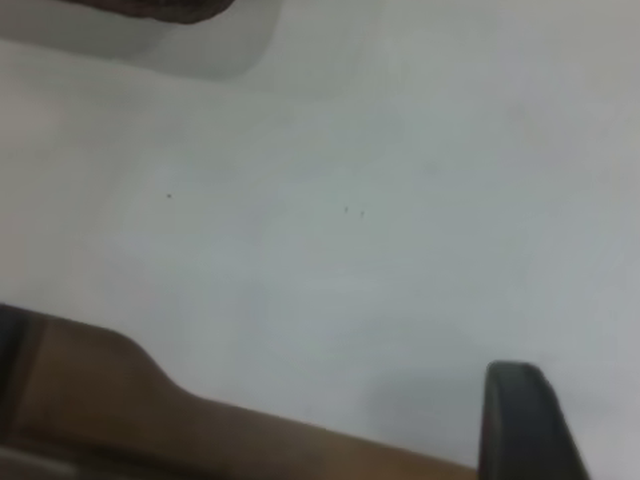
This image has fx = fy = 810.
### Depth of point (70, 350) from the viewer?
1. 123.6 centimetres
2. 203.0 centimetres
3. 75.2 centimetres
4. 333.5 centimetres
1.

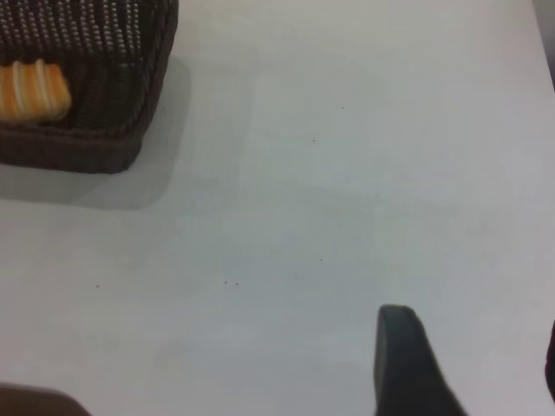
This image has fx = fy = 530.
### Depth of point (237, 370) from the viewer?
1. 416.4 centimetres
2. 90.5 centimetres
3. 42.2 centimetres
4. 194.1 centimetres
3.

